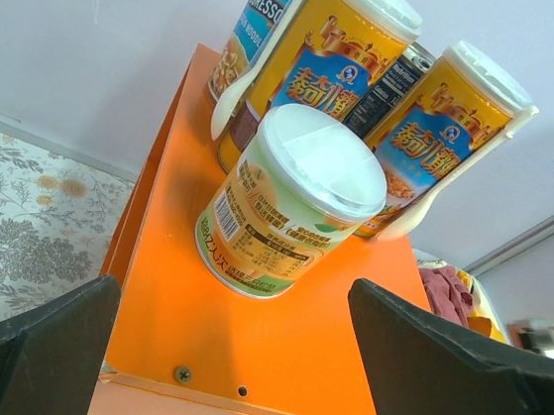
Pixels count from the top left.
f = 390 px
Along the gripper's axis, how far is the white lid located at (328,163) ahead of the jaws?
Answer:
6.2cm.
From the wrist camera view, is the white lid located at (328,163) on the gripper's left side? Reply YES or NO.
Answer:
NO.
